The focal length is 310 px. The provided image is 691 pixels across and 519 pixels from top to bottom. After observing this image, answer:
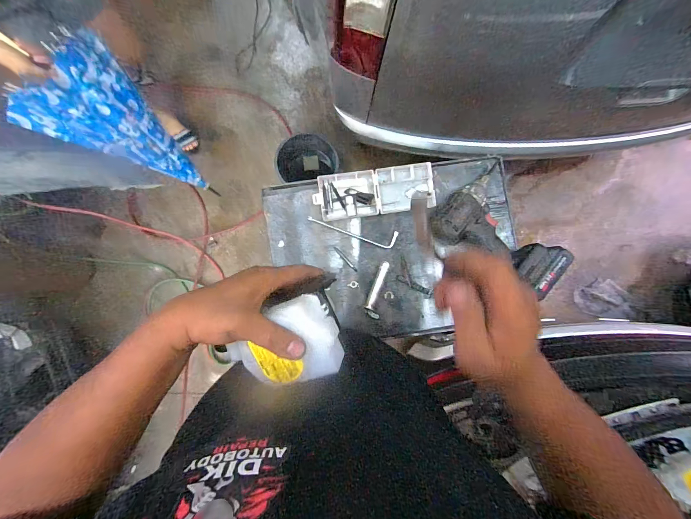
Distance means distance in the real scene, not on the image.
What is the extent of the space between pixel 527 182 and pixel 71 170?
6.523 feet

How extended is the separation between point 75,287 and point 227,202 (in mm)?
745

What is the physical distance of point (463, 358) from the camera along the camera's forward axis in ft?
0.829

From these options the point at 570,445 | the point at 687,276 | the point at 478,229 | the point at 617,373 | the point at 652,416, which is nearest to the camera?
the point at 570,445

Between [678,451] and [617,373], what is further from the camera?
[617,373]

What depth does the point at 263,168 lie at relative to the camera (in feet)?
4.872

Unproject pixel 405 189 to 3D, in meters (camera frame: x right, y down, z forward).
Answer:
(0.117, -0.137, 0.601)

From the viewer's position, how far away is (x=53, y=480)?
0.814ft

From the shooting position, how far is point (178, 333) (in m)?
0.286

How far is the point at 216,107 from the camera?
4.988 feet

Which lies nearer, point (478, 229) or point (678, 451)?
point (478, 229)

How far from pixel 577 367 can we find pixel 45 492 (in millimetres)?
1486

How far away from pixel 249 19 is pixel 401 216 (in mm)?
1584

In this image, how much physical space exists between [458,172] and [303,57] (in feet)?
4.290

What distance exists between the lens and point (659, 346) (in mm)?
1004

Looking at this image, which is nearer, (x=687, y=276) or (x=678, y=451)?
(x=678, y=451)

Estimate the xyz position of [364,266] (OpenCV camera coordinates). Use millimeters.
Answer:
(38, 13, 596)

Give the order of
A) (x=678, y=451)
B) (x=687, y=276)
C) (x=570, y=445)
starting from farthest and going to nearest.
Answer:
(x=687, y=276) > (x=678, y=451) > (x=570, y=445)

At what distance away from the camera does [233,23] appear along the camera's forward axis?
154.5 cm

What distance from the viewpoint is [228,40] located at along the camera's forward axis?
5.060 ft

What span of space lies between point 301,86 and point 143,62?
73.4 centimetres

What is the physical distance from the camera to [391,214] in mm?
604

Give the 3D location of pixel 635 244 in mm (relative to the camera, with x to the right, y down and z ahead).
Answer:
(1387, -74, 1473)
